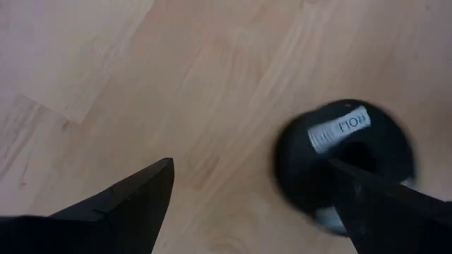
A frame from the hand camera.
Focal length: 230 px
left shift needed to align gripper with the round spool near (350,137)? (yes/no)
no
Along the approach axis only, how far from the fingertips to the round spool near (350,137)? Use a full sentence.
To be level with the round spool near (350,137), the gripper must still advance 21mm.
